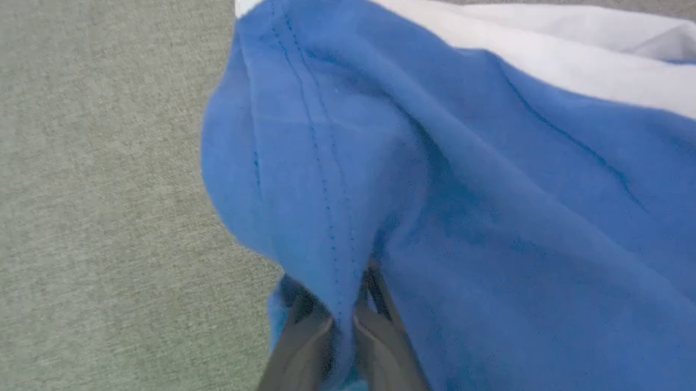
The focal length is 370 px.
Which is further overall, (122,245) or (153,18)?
(153,18)

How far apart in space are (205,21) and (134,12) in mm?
31

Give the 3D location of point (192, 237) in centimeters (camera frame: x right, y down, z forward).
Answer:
(-5.6, 1.5, 13.2)

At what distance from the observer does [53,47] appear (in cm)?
15.3

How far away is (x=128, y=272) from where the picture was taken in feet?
0.421

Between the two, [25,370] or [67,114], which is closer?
[25,370]

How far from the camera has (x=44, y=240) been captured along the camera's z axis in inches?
5.18

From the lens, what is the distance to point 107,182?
0.452ft

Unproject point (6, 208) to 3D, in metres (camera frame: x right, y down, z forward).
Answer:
(-0.129, 0.005, 0.135)

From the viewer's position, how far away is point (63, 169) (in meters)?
0.139

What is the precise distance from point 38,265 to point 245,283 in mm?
76

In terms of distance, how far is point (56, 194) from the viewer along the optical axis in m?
0.137

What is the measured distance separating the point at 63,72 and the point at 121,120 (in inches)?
1.40

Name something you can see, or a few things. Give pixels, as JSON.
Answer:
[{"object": "stitched leg hem", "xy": [323, 177]}]

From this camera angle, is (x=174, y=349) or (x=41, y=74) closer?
(x=174, y=349)

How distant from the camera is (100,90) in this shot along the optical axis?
5.85 inches

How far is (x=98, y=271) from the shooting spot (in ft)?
0.421

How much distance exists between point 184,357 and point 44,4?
0.162m
